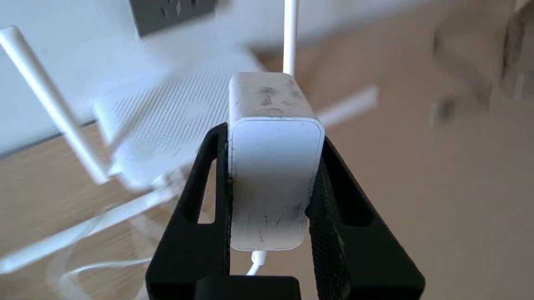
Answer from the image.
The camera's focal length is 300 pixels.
- From the camera's view, which of left or right makes the statement 'the small white cube-shaped adapter located at (277, 133) lies to the ___ of the dark grey wall socket located at (169, 0)' untrue?
- left
- If every pixel's y is replaced by the image height minus y, which side of the dark grey wall socket located at (169, 0) does the small white cube-shaped adapter located at (277, 133) land on, left or right?
- right
